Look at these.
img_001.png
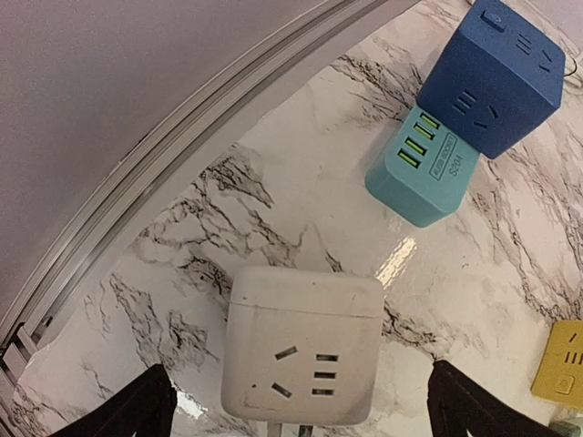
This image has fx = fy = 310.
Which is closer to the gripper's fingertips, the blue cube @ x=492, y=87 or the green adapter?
the green adapter
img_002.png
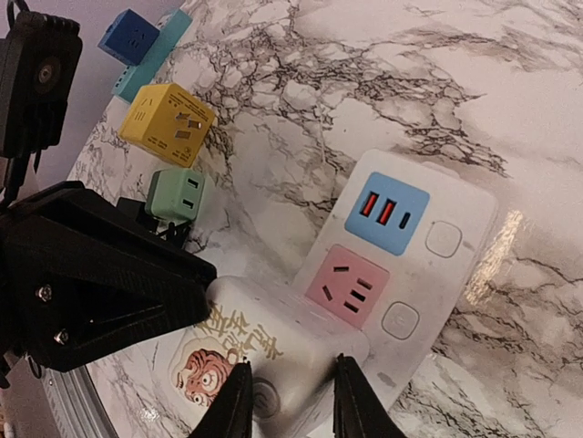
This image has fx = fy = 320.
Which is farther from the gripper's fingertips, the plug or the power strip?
the plug
